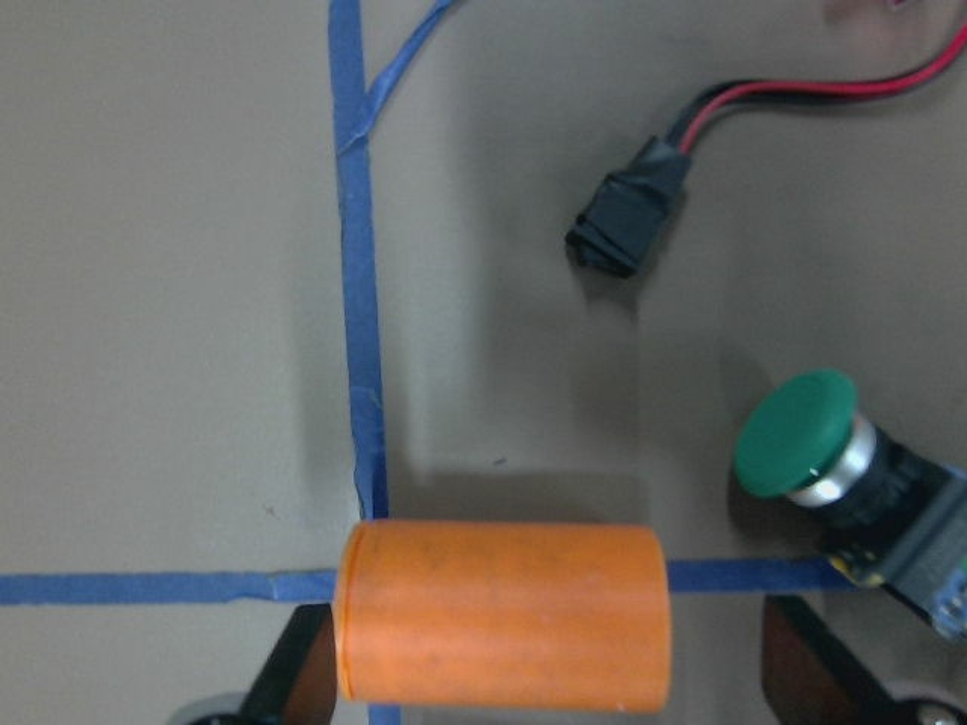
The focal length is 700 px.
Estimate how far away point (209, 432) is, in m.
0.212
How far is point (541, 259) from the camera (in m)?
0.204
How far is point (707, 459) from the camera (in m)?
0.206
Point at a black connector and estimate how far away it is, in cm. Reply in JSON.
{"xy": [627, 227], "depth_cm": 18.7}
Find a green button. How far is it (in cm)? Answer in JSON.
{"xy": [801, 440], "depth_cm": 17.3}
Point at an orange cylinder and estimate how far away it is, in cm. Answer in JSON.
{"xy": [503, 613], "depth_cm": 15.9}
